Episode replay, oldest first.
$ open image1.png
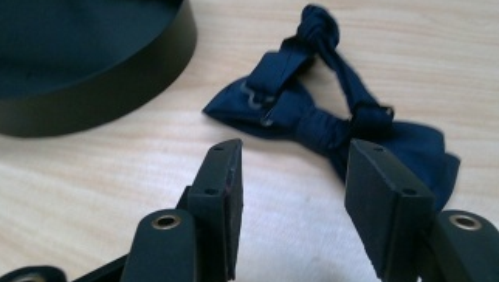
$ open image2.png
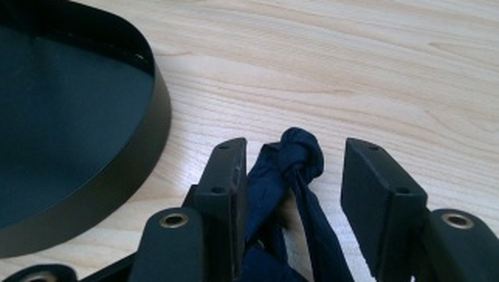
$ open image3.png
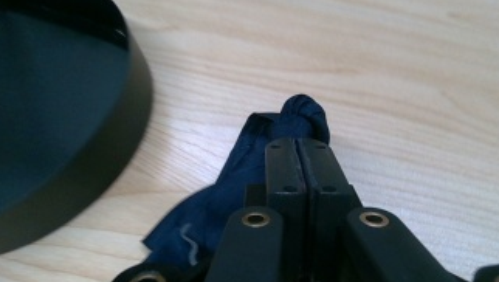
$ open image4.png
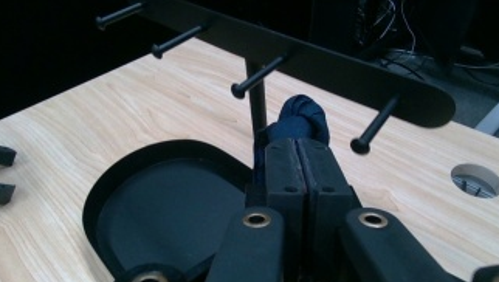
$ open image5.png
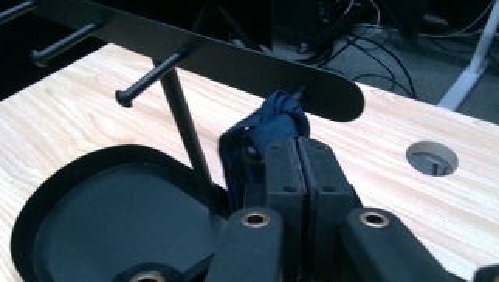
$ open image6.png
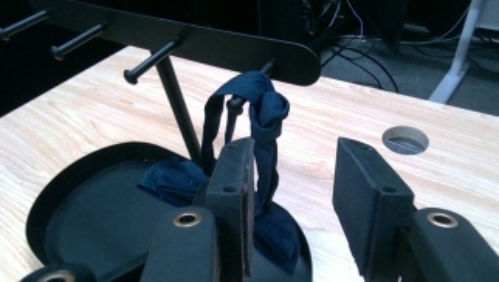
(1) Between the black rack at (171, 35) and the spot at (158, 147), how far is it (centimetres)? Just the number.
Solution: 19.2
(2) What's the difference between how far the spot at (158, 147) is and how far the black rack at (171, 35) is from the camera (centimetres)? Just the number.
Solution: 17.0
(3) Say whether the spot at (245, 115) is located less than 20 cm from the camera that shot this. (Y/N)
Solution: N
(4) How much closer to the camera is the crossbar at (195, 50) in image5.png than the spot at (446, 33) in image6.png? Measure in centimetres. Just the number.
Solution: 151.6
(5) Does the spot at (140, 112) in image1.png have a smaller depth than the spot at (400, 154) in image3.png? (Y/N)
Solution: N
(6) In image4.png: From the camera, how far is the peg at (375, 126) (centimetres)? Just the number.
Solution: 14.2
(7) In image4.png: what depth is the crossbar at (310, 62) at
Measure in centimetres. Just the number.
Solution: 18.2
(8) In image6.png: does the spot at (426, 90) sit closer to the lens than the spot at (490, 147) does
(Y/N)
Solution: N
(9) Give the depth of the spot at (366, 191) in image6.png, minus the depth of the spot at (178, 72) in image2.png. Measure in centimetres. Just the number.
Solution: -15.2
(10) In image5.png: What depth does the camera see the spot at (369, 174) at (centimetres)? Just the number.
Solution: 32.8
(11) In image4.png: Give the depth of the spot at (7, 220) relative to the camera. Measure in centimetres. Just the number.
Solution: 36.1
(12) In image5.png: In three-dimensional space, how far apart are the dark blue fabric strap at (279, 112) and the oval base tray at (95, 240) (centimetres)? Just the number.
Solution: 26.4
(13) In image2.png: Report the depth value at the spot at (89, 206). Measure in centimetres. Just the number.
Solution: 15.7
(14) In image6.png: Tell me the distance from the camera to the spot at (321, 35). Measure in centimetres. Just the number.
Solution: 175.2
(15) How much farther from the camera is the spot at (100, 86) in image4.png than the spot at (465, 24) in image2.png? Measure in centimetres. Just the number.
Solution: 32.9
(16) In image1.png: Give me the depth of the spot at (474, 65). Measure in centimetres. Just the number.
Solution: 18.5
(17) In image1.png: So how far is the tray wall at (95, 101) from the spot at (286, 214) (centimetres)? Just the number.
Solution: 10.9
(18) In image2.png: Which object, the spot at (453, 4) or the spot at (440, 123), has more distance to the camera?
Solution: spot at (453, 4)
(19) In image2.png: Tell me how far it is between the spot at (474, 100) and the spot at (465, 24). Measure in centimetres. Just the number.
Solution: 7.4
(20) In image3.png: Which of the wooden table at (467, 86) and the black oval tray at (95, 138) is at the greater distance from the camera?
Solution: wooden table
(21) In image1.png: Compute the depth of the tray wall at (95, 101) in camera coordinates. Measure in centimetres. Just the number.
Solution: 17.2
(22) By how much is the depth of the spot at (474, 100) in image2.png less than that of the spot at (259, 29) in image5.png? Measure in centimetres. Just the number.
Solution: 146.2
